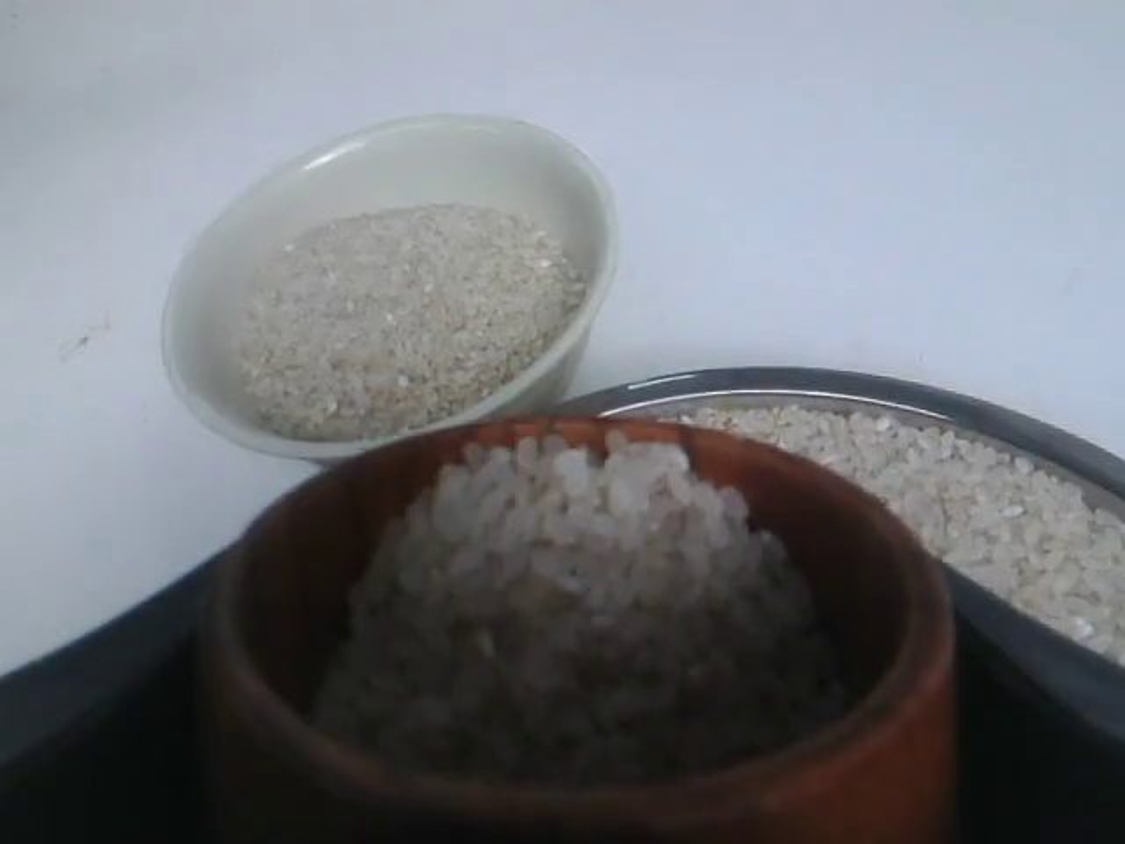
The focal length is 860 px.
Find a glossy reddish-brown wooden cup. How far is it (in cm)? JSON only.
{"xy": [869, 781], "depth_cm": 7.0}
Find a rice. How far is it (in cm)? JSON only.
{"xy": [384, 320], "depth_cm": 24.6}
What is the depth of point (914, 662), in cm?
8.0
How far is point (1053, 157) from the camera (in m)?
0.282
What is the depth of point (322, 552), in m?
0.108
